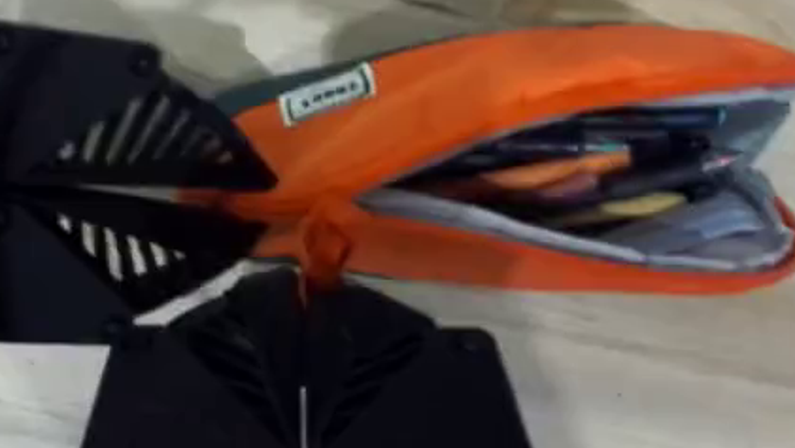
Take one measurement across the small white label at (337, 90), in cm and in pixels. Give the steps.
True size: about 3.5 cm
Edge pixels: (282, 111), (372, 77)
Size in pixels = sqrt((372 - 282)^2 + (111 - 77)^2) = 96 px
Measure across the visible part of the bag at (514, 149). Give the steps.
True size: about 8.9 cm
Edge pixels: (511, 287), (517, 32)
Size in pixels = sqrt((517 - 511)^2 + (287 - 32)^2) = 255 px
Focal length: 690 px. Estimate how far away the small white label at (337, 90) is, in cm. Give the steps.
Distance from the camera = focal length * true size / size in pixels = 690 * 3.5 / 96 = 25.2 cm
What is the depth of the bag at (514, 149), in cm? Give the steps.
Distance from the camera = focal length * true size / size in pixels = 690 * 8.9 / 255 = 24.1 cm
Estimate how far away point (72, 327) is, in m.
0.19
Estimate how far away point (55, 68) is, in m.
0.18
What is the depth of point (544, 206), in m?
0.28
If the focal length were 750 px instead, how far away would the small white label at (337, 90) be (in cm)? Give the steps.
Distance from the camera = focal length * true size / size in pixels = 750 * 3.5 / 96 = 27.3 cm
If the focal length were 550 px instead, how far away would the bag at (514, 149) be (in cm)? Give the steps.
Distance from the camera = focal length * true size / size in pixels = 550 * 8.9 / 255 = 19.2 cm
